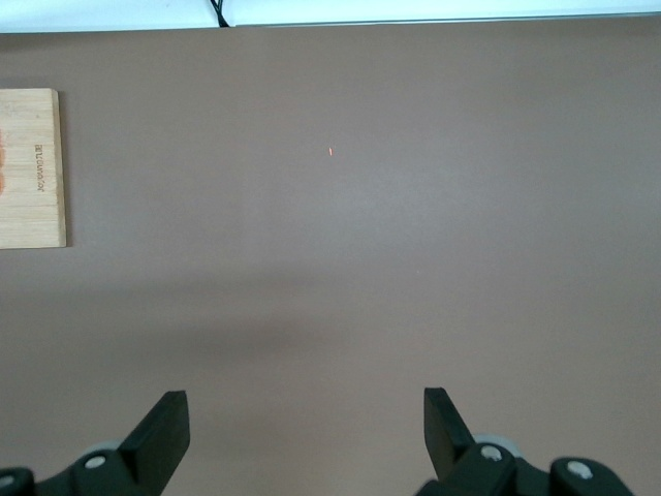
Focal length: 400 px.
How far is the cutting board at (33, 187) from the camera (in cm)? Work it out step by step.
True size ≈ 23.5 cm
Opposite edges: (33, 89), (33, 247)
Apparent size = 247 - 89 = 158 px
Distance from the camera = focal length · true size / apparent size = 400 · 23.5 / 158 = 59.5 cm
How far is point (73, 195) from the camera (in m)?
0.614
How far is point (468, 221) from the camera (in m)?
0.623
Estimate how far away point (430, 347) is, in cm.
63.1
